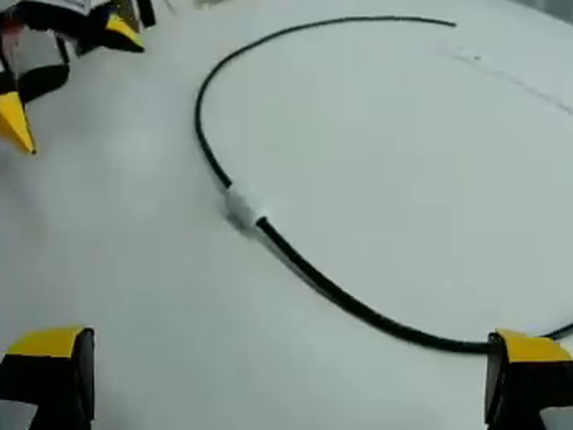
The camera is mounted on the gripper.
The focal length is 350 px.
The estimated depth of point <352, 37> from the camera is 45 cm.
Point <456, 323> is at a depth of 17 cm.
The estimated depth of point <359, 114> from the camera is 31 cm.
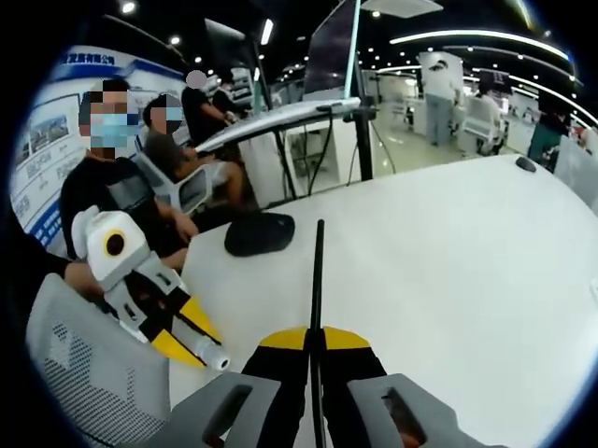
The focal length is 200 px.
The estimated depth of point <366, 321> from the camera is 16 cm.
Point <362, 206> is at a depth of 29 cm.
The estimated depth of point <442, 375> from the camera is 10 cm.
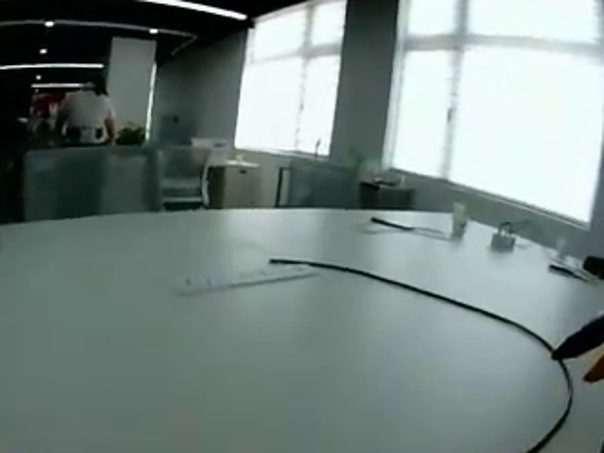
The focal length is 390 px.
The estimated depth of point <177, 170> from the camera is 371 cm.
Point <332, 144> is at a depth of 373 cm.
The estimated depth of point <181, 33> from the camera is 533 cm.
